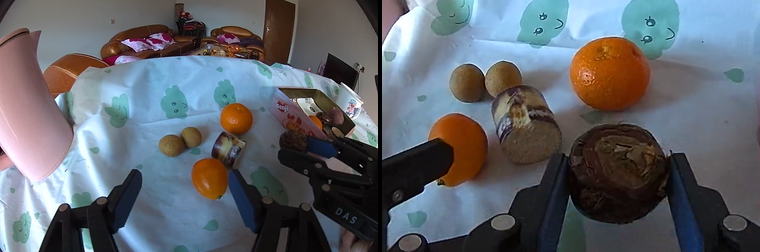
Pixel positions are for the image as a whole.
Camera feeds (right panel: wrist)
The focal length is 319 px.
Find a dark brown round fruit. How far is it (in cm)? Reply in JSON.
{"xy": [617, 174], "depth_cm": 10.4}
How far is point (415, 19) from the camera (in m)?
0.249
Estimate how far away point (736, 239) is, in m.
0.067
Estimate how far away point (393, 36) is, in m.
0.240
